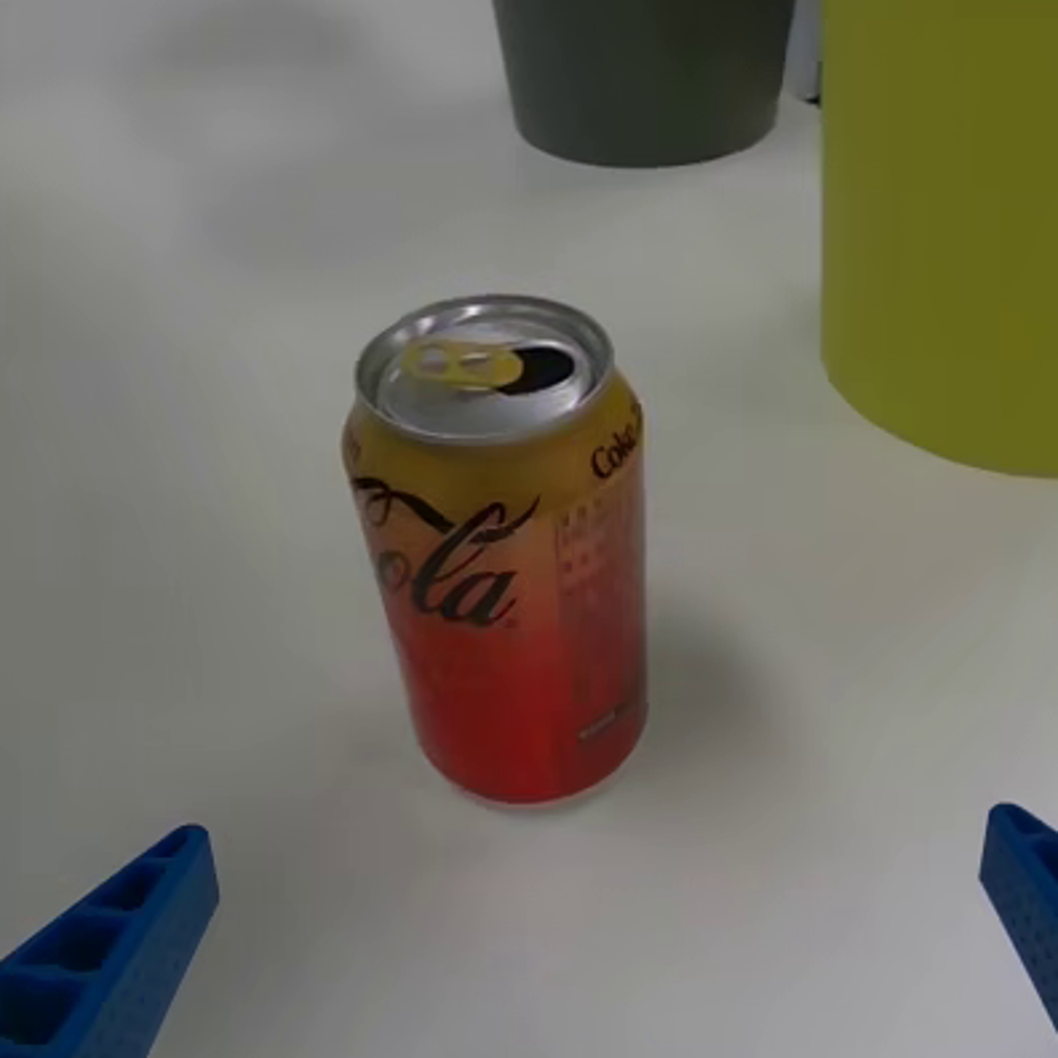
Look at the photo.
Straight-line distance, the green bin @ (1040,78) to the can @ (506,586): 0.209 m.
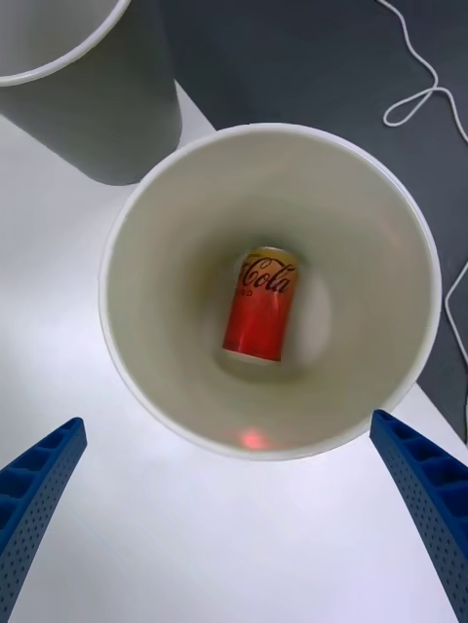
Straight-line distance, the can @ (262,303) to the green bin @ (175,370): 0.127 m.
